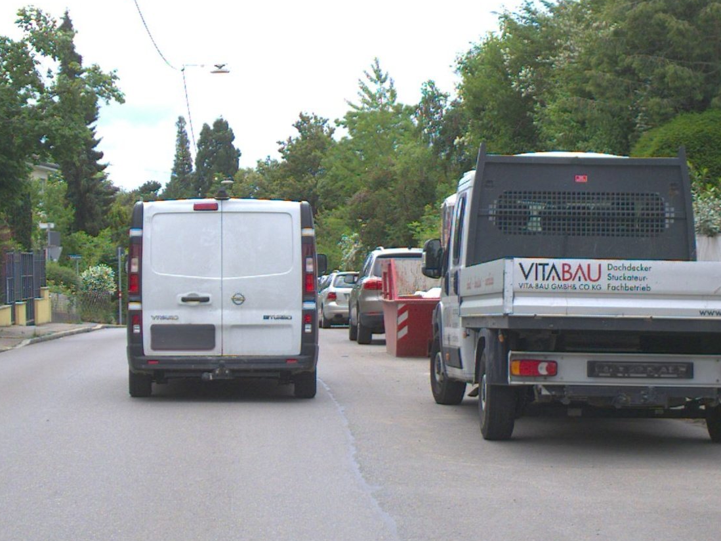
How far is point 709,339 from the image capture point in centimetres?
1716

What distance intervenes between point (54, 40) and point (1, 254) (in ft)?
23.3

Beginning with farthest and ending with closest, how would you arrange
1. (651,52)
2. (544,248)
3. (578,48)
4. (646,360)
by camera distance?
(578,48)
(651,52)
(544,248)
(646,360)

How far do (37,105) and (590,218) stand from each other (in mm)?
30447

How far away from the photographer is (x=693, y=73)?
106 feet

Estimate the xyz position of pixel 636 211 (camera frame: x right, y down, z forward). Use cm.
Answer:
(236, -50, 1938)

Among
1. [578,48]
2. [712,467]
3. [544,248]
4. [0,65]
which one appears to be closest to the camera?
[712,467]

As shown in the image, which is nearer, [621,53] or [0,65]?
[621,53]

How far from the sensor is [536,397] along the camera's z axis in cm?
1724

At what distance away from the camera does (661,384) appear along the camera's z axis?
16.3 metres

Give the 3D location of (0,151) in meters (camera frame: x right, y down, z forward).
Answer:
(-7.17, -2.35, 44.56)

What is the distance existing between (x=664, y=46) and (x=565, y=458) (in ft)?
63.9

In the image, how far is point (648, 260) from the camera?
52.3ft

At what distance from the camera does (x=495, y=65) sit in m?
44.7

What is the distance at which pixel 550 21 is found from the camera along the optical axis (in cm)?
3957

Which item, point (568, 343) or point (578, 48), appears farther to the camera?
point (578, 48)

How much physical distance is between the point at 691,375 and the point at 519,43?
2648 cm

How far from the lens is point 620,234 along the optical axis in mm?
19306

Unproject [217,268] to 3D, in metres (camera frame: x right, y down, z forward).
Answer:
(-1.32, -0.02, 20.79)

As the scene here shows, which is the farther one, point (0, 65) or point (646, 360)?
point (0, 65)

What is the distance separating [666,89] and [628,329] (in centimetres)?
1772

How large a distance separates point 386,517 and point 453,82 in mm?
40540

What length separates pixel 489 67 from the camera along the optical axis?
44.6 meters
